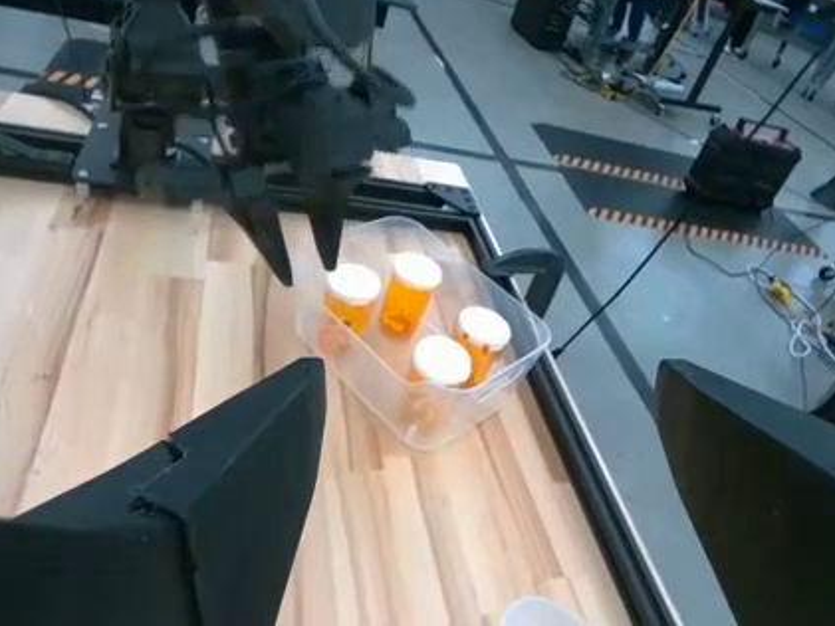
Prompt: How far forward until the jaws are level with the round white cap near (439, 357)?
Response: 0.343 m

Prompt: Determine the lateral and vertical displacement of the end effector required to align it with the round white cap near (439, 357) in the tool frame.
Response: left by 0.010 m, down by 0.179 m

